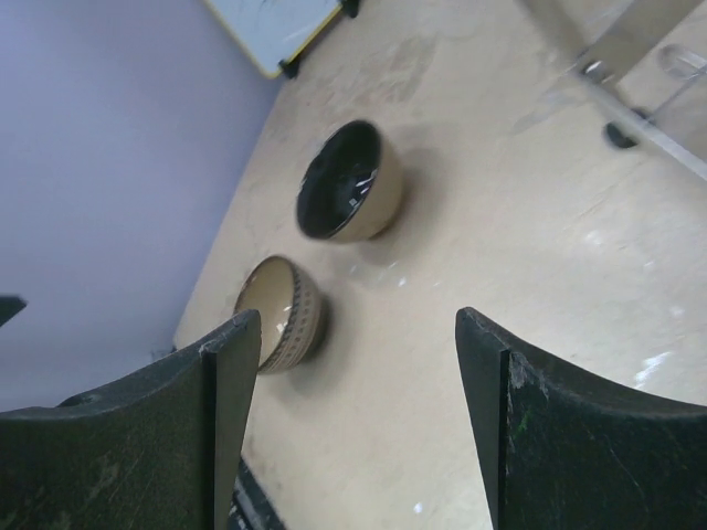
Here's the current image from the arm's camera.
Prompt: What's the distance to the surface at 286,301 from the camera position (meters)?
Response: It's 0.446 meters away.

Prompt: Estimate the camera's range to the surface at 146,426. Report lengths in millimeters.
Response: That's 70 millimeters.

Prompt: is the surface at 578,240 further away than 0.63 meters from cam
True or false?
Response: false

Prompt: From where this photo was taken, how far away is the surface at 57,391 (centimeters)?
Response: Close to 68.8 centimeters.

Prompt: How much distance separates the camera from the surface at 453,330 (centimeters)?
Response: Looks like 30.3 centimeters.

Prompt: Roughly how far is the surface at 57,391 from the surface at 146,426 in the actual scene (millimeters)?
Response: Best guess: 784 millimeters.

